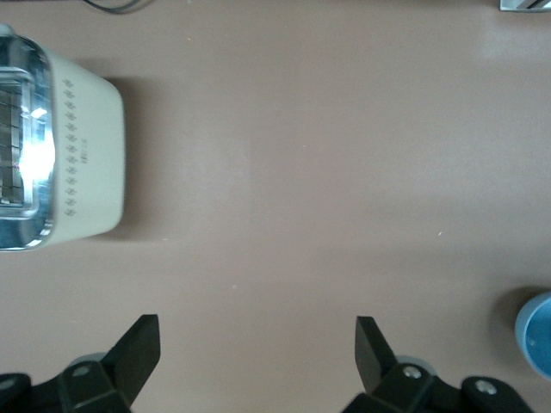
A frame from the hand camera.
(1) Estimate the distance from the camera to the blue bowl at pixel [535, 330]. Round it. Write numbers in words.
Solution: forty-nine centimetres
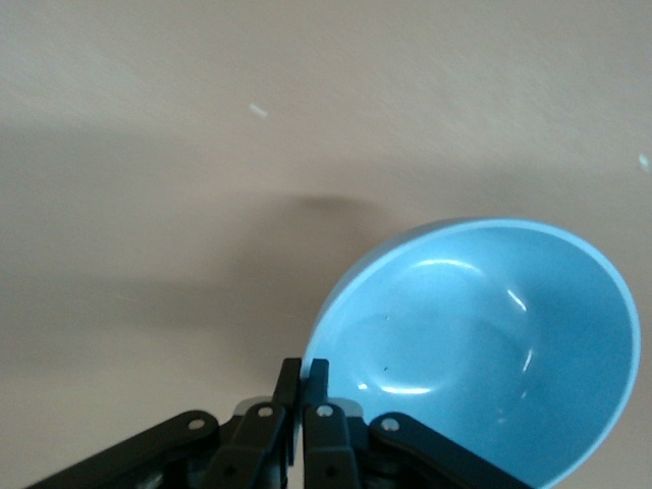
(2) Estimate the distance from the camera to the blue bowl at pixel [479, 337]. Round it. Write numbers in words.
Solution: nineteen centimetres
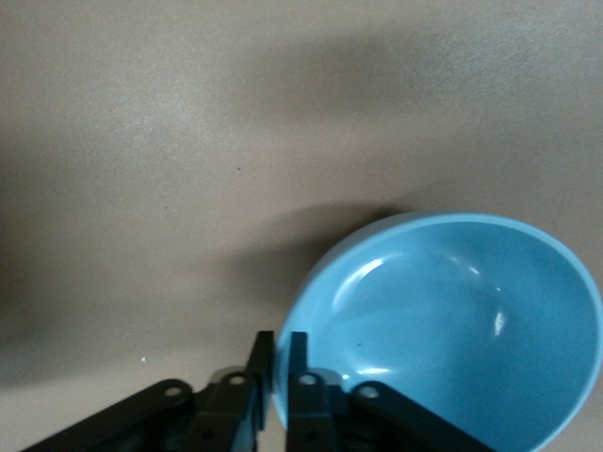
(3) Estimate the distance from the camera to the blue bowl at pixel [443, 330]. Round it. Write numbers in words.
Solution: nineteen centimetres
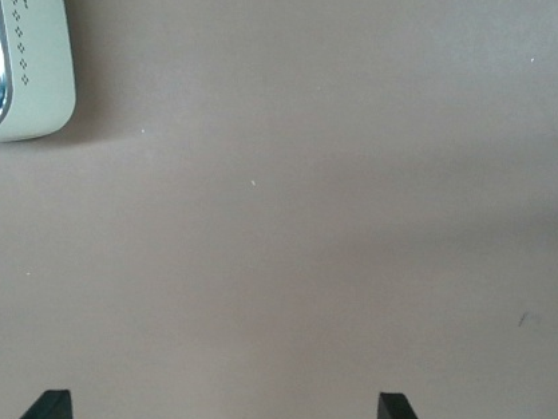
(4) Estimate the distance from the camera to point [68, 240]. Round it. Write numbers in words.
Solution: sixty-one centimetres
